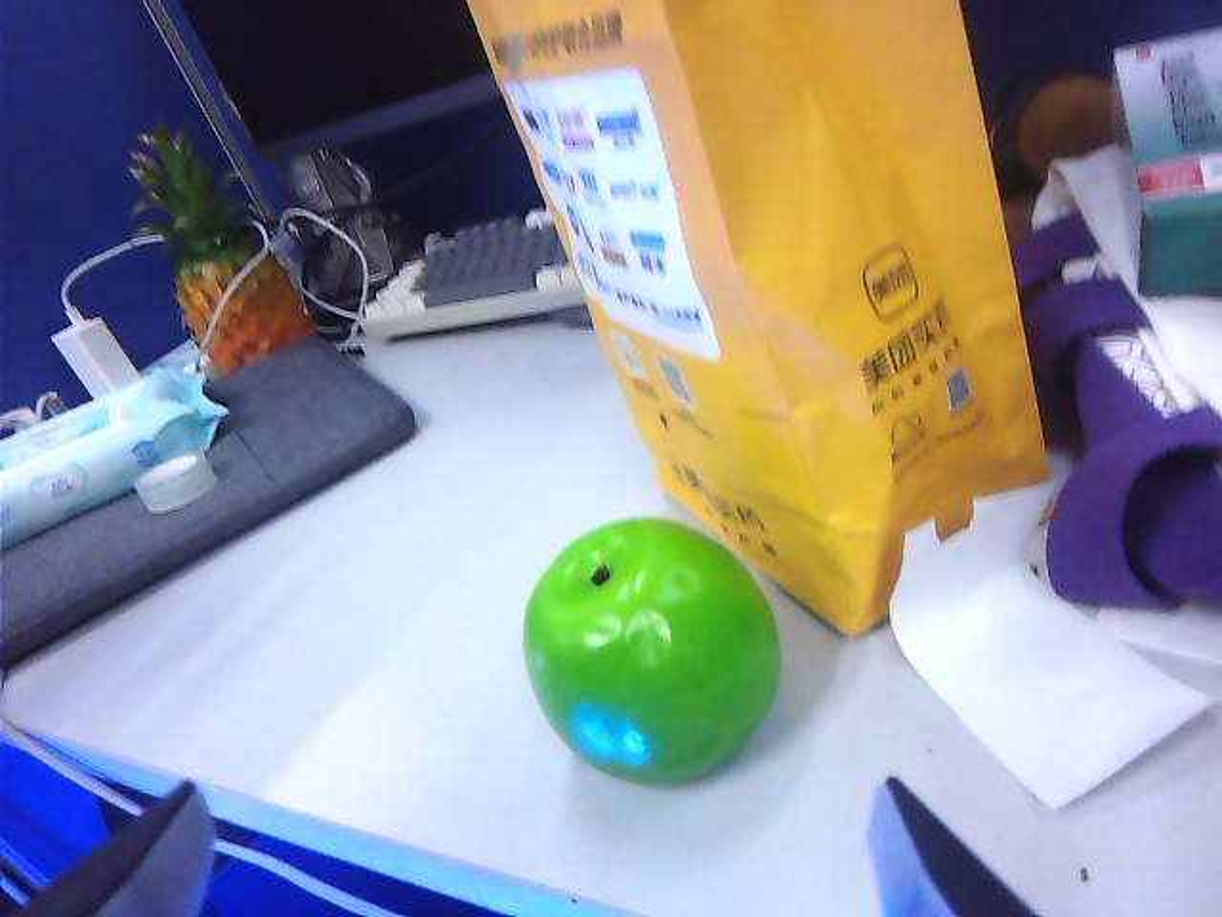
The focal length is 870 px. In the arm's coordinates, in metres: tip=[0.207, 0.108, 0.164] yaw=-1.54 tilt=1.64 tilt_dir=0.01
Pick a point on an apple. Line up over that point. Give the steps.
Apple: at (652, 650)
Where the gripper would land: below the image
Gap right in the image: about -0.015 m
Gap up in the image: about 0.132 m
Image right, in the arm's axes = (cos(yaw), sin(yaw)) = (cos(-1.54), sin(-1.54)) = (0.031, -1.000)
Image up, in the arm's axes = (-sin(yaw), cos(yaw)) = (1.000, 0.031)
Move = gap right * image right + gap up * image up = -0.015 * (0.031, -1.000) + 0.132 * (1.000, 0.031) = (0.132, 0.019) m
New position = tip + move = (0.207, 0.108) + (0.132, 0.019) = (0.339, 0.127) m
Length of the move = sqrt(0.132^2 + 0.019^2) = 0.133 m
Lined up to begin with (within 0.02 m)? 0.133 >= 0.02, so no
